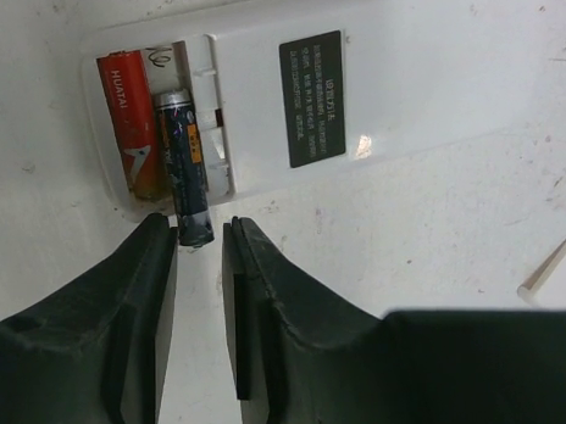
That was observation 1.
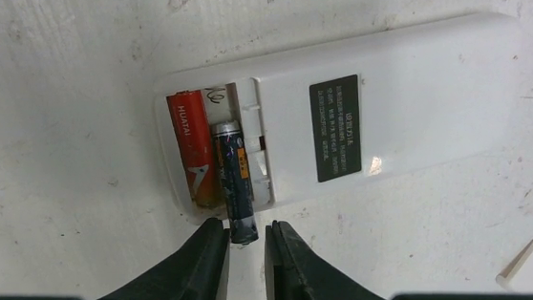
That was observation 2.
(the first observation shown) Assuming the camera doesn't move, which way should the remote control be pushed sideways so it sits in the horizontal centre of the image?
left
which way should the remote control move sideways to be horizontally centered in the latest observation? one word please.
left
